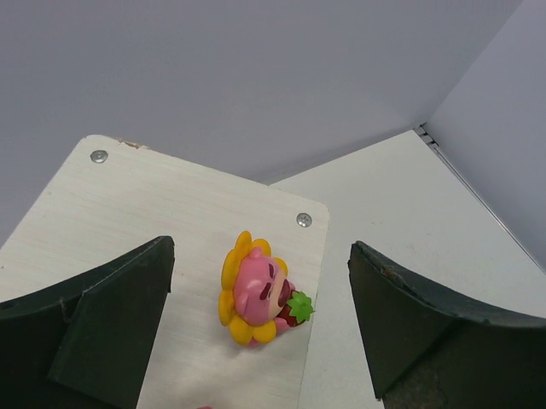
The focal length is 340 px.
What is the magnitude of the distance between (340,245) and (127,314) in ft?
1.88

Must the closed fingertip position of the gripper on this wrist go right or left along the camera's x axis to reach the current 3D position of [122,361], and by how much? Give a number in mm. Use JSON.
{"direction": "left", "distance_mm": 40}

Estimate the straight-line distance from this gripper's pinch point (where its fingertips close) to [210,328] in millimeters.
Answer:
82

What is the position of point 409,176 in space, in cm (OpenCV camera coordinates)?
(31.9, -7.3, 77.0)

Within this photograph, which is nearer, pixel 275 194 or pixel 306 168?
pixel 275 194

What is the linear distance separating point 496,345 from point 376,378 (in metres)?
0.07

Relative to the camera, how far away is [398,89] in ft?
2.17

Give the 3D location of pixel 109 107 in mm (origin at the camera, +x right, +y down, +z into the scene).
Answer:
(-180, -112, 371)

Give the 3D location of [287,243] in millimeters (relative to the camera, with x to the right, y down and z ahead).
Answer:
(12, 25, 239)

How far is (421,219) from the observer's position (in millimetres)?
713

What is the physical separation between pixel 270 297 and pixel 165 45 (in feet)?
0.97

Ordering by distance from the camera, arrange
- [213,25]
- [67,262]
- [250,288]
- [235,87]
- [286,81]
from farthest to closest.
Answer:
[286,81] > [235,87] > [213,25] > [67,262] > [250,288]

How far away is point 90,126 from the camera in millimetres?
380

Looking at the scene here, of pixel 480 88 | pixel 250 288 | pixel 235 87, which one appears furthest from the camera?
pixel 480 88

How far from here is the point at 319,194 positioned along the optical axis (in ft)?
2.29

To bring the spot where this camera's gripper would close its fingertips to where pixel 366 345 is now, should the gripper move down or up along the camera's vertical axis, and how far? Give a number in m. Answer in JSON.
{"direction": "down", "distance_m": 0.033}

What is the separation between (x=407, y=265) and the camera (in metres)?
0.65

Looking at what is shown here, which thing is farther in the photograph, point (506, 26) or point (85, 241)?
point (506, 26)

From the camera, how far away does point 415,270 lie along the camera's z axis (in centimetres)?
64.6

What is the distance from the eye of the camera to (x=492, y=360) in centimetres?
5.3

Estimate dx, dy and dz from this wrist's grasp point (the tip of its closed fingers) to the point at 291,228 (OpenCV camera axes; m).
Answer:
(0.020, -0.002, 0.096)

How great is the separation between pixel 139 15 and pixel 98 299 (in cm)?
30.7

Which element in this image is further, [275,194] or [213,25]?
[213,25]

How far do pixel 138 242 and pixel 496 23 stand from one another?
2.522 feet

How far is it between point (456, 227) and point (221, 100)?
1.874ft

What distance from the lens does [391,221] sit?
0.70 meters

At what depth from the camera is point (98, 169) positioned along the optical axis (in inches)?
9.55
